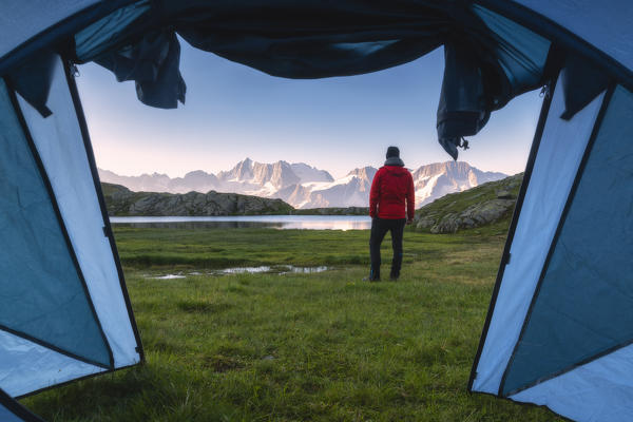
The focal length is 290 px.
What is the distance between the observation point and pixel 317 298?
6.98m

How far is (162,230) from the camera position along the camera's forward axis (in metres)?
51.6

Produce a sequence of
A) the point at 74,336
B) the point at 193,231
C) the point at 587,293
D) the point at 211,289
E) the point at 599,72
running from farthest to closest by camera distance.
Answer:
the point at 193,231
the point at 211,289
the point at 74,336
the point at 587,293
the point at 599,72

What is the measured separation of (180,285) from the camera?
8.89 meters

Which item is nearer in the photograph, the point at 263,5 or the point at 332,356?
the point at 263,5

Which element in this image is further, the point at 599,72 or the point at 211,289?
the point at 211,289

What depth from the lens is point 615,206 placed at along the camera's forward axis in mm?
2381

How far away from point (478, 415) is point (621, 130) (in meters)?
2.72

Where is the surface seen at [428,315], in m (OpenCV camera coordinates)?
(2.18, 2.03, 5.59)

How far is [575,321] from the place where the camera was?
2830mm

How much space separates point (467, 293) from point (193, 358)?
626 centimetres

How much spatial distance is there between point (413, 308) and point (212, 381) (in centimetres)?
424

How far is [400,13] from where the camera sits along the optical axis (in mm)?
2545

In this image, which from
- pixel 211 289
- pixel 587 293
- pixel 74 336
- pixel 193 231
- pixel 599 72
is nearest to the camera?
pixel 599 72

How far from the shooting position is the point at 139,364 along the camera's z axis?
349 cm

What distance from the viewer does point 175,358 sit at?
12.3ft

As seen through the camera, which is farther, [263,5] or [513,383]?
[513,383]

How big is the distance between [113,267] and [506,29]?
474 cm

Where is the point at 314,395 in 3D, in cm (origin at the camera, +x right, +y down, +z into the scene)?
(-2, 194, 304)

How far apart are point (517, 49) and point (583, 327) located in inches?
107

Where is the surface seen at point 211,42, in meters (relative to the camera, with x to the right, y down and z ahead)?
(-1.02, -1.63, 2.79)

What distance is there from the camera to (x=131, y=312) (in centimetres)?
359

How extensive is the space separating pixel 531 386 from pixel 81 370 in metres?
4.80
